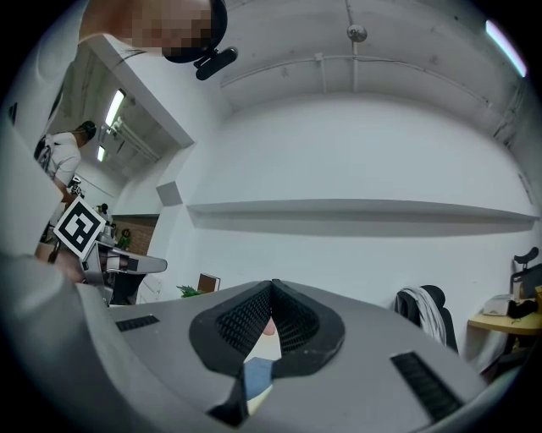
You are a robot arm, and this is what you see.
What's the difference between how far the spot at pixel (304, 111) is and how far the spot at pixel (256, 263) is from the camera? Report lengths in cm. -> By about 28.0 cm.
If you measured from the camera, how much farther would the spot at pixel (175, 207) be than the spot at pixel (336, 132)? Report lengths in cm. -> It's 18.4 cm deeper.
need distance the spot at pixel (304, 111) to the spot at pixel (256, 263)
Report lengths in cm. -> Roughly 141.9 cm in a straight line.
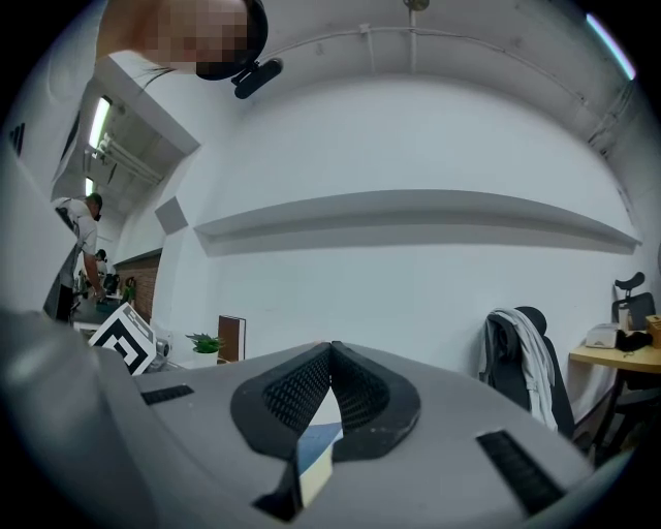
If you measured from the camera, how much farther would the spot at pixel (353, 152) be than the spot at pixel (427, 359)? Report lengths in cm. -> It's 11.0 cm deeper.
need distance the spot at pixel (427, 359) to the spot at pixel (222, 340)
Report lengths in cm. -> Roughly 90.8 cm in a straight line.
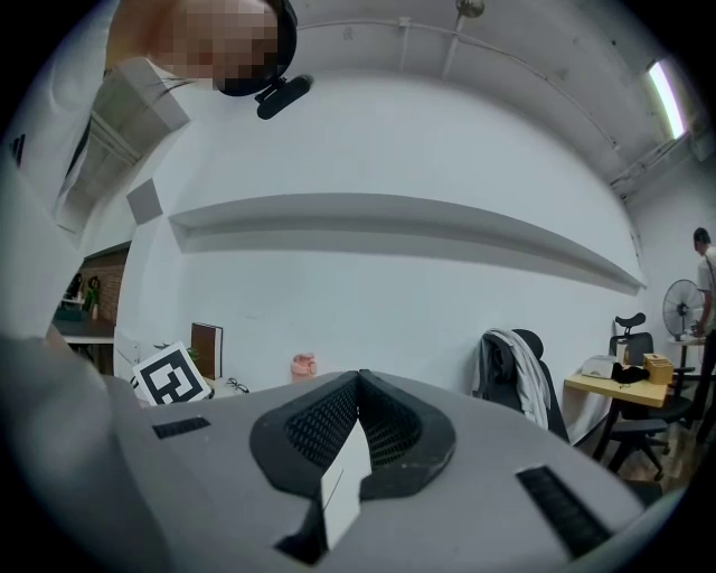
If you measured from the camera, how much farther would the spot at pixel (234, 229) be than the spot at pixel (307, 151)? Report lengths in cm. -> It's 11.6 cm deeper.
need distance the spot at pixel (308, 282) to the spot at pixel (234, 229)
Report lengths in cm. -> Roughly 47.0 cm in a straight line.
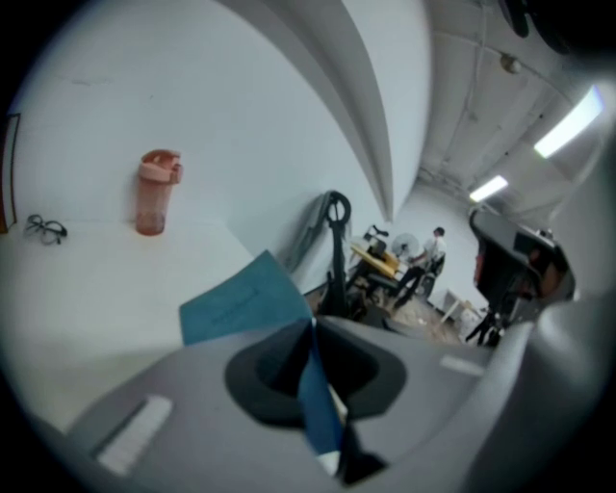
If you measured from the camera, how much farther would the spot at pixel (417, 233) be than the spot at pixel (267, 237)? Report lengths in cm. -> It's 285.1 cm deeper.
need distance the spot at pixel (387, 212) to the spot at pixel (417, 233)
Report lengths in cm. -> Roughly 178.7 cm in a straight line.
